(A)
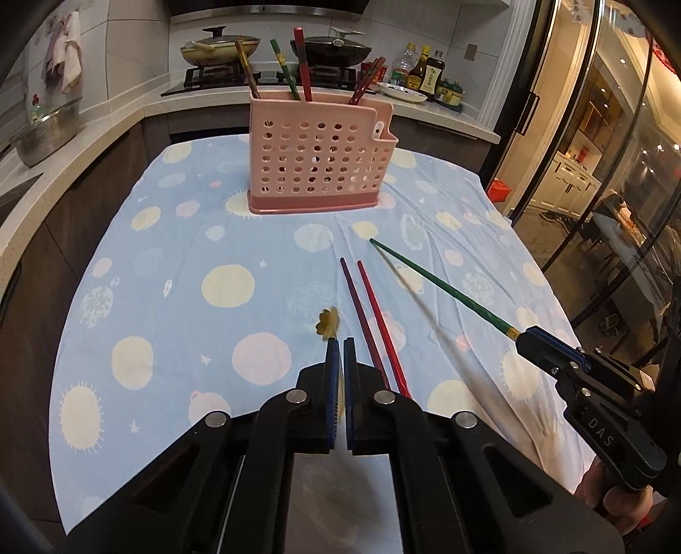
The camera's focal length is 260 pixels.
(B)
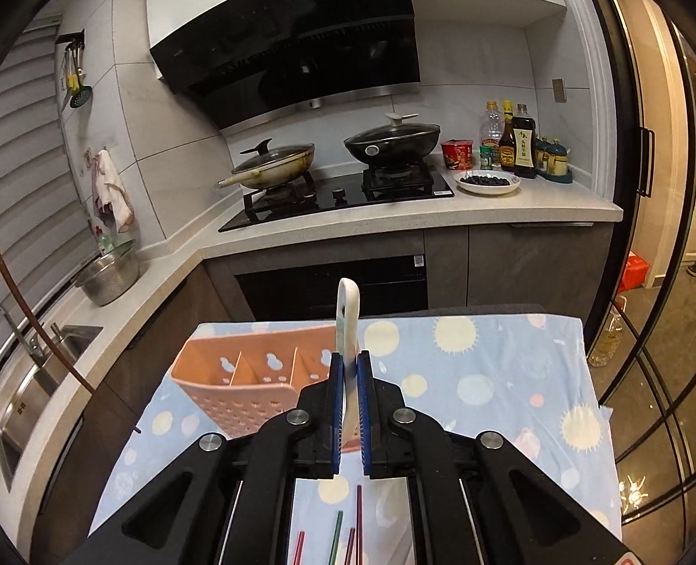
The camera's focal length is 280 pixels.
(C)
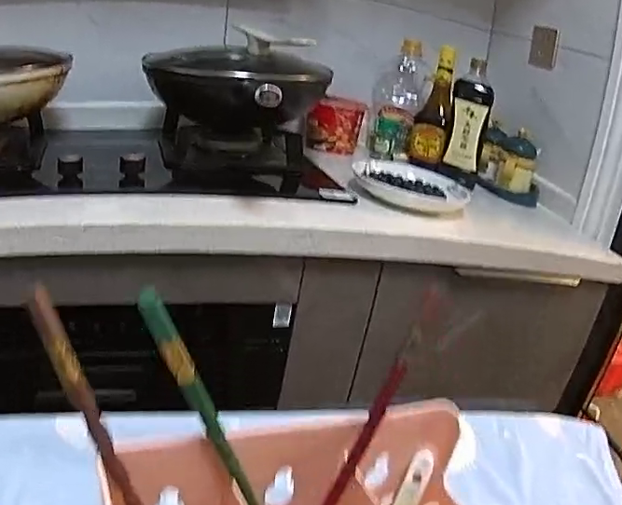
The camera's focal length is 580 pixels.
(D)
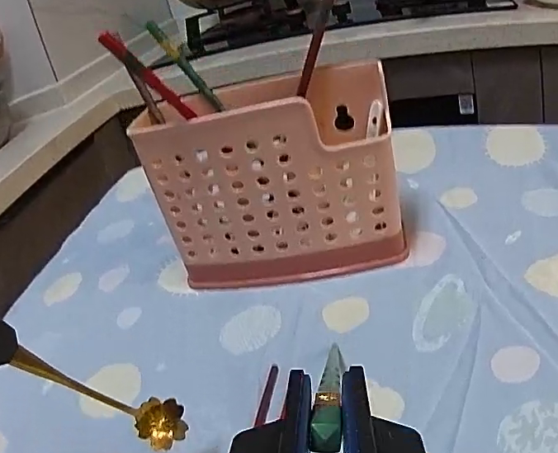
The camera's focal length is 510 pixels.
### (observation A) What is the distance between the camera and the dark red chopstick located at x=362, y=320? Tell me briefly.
Looks like 9.4 inches.

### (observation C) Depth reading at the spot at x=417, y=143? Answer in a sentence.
That's 47.4 inches.

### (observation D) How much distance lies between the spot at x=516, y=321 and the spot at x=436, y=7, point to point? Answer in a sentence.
I'd say 29.9 inches.

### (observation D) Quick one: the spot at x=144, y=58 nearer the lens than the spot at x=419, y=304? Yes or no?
No.

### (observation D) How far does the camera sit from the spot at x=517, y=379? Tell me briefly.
About 10.4 inches from the camera.

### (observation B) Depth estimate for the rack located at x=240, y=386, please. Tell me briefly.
Estimated at 8.2 inches.

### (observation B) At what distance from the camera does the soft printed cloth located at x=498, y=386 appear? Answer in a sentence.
That's 11.9 inches.

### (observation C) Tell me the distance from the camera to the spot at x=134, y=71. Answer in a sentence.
That's 45.2 inches.

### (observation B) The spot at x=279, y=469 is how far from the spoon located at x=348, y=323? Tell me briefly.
Straight line: 2.5 inches.

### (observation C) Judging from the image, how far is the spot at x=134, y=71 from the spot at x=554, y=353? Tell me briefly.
roughly 39.7 inches

